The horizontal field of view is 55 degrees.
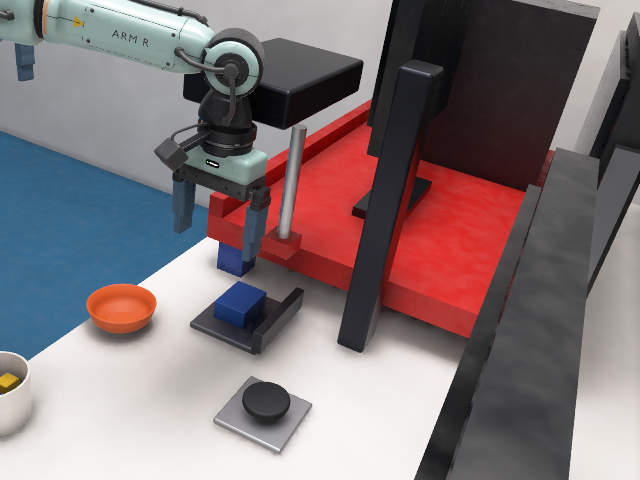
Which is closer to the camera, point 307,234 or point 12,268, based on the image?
point 307,234

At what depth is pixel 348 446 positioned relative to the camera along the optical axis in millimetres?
880

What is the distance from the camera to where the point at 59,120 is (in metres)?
3.230

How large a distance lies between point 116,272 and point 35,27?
192.5cm

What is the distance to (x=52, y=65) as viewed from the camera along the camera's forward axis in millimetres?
3102

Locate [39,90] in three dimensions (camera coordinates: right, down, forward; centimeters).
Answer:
(-146.2, -77.9, 320.5)

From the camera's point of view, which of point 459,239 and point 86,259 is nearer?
point 459,239

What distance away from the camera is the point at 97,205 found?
2896 millimetres

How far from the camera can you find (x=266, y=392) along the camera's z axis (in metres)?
0.896

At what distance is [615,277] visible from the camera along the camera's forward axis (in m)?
1.472

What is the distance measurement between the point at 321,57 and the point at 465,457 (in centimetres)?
71.2

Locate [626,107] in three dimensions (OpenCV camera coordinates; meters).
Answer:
(0.419, -0.181, 0.840)

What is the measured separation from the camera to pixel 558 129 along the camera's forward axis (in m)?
2.243

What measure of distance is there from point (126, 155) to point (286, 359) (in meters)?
2.396

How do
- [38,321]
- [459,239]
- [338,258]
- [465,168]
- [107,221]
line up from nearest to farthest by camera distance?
[338,258] → [459,239] → [465,168] → [38,321] → [107,221]

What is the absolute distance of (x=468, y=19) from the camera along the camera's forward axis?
132.8cm

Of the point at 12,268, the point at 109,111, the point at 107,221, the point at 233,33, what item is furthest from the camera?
the point at 109,111

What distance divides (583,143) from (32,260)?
2.084m

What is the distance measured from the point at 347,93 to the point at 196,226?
2.077 meters

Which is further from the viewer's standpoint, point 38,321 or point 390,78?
point 38,321

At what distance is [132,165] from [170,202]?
31.3cm

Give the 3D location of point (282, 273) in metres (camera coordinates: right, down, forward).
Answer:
(-0.076, 0.068, 1.246)

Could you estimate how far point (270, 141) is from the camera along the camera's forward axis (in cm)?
275.8
